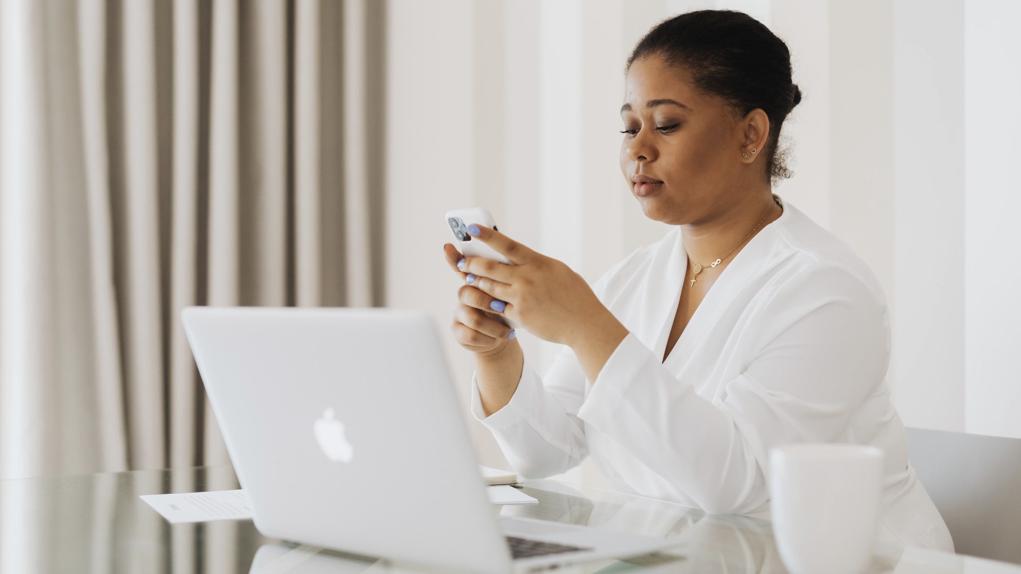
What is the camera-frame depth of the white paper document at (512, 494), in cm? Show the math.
Opposite edges: (489, 500), (536, 499)
Real span across the line of sight: about 4.6 cm
Span in the image = sqrt((536 - 489)^2 + (500 - 499)^2) = 47 px
Focal length: about 2140 px
Depth = focal length * real span / span in the image = 2140 * 4.6 / 47 = 209.4 cm
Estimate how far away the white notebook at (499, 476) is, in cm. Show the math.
Opposite edges: (481, 473), (518, 481)
Real span across the line of sight: about 3.9 cm
Span in the image = sqrt((518 - 481)^2 + (481 - 473)^2) = 38 px
Depth = focal length * real span / span in the image = 2140 * 3.9 / 38 = 219.6 cm
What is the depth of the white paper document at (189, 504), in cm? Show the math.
Opposite edges: (152, 508), (250, 502)
Real span across the line of sight: about 9.3 cm
Span in the image = sqrt((250 - 152)^2 + (508 - 502)^2) = 98 px
Depth = focal length * real span / span in the image = 2140 * 9.3 / 98 = 203.1 cm
